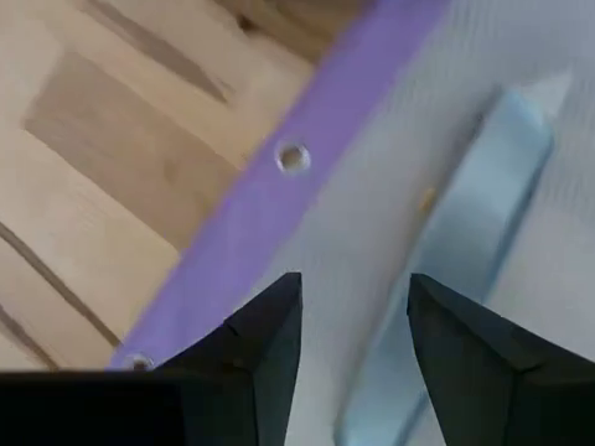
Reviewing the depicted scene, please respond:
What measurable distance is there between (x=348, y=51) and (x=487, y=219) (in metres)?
0.083

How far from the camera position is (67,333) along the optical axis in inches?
7.56

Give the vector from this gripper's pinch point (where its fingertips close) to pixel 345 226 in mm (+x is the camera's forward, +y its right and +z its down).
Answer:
(48, 1, -18)

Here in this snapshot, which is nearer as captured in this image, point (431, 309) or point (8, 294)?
point (431, 309)

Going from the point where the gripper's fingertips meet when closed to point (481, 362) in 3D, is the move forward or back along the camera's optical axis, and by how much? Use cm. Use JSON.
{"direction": "back", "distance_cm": 4.2}

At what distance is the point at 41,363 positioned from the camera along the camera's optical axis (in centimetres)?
19.6

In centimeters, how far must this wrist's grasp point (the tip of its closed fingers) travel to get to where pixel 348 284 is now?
4.8

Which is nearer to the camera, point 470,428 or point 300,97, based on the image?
point 470,428

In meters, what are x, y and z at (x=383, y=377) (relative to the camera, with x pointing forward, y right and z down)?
(0.145, 0.032, 0.057)

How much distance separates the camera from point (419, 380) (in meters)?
0.143

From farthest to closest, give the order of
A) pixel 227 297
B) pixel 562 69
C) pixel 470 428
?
pixel 227 297, pixel 562 69, pixel 470 428

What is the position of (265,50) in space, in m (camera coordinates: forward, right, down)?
(0.166, -0.013, -0.071)

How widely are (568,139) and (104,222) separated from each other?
191 mm

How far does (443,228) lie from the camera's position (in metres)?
0.137

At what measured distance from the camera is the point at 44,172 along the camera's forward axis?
0.631ft

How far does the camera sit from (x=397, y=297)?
0.485 ft

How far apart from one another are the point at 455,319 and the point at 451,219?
6.9 cm

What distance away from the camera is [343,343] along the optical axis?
157mm

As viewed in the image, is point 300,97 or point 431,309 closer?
point 431,309

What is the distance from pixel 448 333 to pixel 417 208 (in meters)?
0.077

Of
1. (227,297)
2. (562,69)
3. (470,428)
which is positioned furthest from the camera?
(227,297)

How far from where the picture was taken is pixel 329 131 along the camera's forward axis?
0.158 meters

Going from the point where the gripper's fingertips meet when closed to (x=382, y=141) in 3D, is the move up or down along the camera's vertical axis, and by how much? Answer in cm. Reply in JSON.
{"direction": "up", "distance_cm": 5.0}

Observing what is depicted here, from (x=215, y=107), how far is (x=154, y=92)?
2.9 centimetres

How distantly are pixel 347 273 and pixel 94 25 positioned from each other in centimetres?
15.7

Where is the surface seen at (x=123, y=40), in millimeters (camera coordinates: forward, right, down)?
(181, -76, -81)

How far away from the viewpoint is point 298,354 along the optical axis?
96mm
